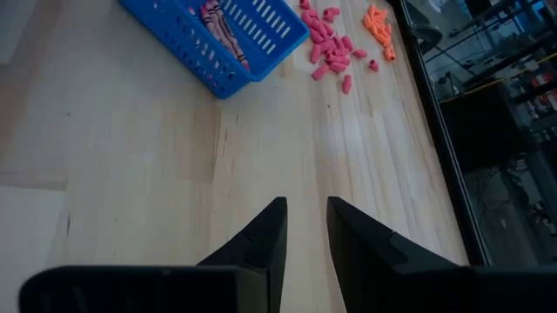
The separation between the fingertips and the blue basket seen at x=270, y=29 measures 24.0 centimetres.
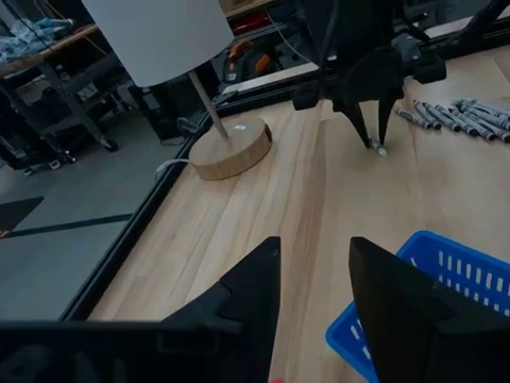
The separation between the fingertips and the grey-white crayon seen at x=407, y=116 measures 42.8 centimetres.
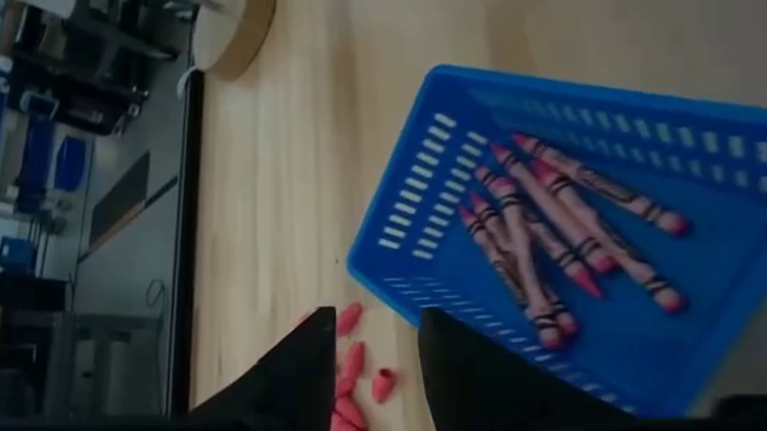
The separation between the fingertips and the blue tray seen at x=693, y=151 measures 13.2 centimetres.
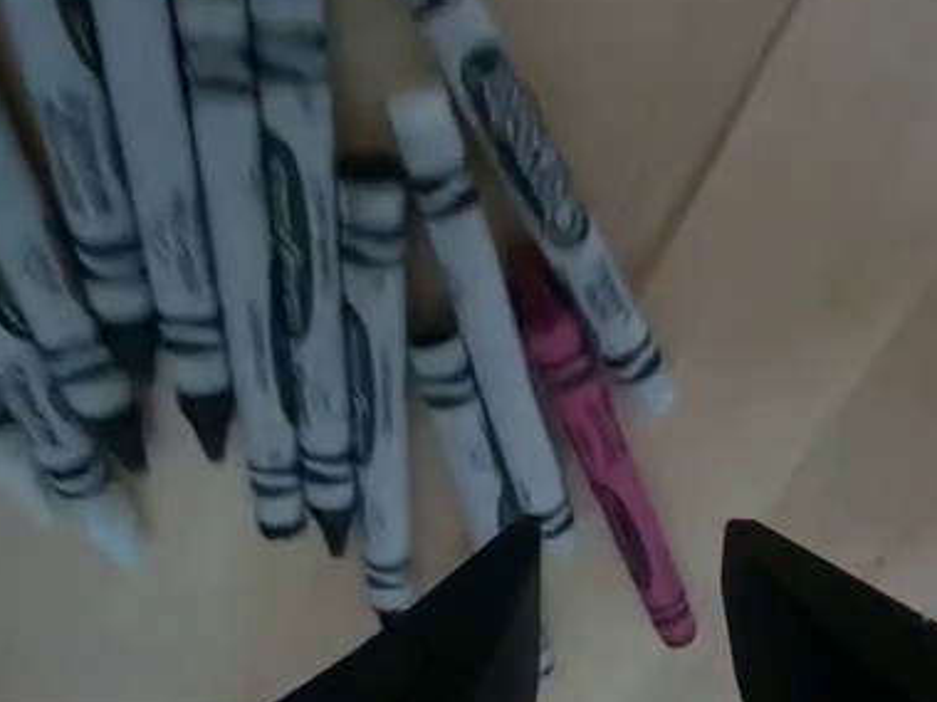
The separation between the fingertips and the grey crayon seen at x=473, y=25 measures 7.0 centimetres.
